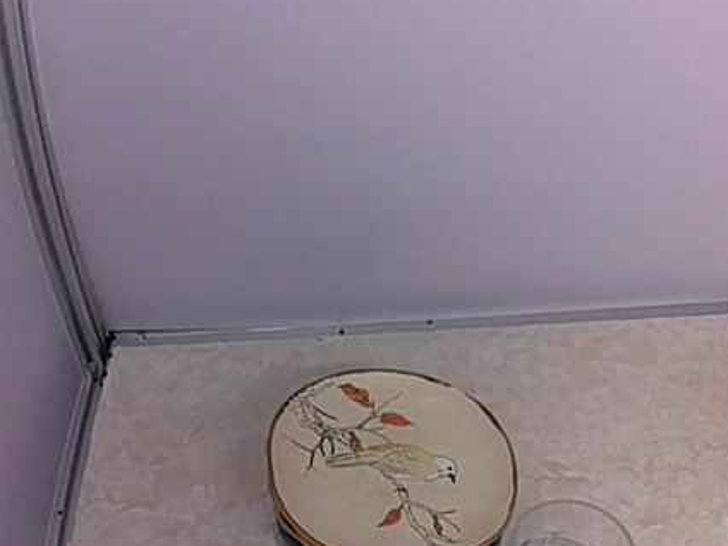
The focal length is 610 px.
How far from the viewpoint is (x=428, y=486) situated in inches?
17.67

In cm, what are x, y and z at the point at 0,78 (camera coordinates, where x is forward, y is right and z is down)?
(43.7, -31.0, -16.8)

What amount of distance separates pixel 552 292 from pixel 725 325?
0.25 meters

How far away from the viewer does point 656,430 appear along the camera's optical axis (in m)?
0.56

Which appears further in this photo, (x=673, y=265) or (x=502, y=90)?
(x=673, y=265)

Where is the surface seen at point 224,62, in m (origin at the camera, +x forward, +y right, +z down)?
(0.499, -0.124, -0.182)

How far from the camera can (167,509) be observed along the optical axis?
484 millimetres

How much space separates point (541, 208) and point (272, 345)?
325 mm

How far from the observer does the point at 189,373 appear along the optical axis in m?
0.62

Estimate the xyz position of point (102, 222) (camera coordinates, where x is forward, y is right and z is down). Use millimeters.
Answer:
(578, -266, -54)

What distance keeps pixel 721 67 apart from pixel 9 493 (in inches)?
30.97

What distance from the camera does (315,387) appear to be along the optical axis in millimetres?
508

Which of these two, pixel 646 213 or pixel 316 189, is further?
pixel 646 213

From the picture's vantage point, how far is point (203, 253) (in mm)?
617

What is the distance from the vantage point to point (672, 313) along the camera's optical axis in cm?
70.8

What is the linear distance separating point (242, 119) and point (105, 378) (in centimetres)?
30.6

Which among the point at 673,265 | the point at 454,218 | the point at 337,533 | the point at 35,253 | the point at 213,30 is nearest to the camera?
the point at 337,533

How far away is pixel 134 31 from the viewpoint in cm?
47.1

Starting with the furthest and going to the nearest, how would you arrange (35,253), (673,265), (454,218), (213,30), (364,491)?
(673,265), (454,218), (35,253), (213,30), (364,491)

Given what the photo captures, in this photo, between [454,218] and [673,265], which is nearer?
[454,218]

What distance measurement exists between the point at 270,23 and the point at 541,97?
10.24 inches

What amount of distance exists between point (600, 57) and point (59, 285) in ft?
1.89

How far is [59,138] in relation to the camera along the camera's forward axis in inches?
20.35
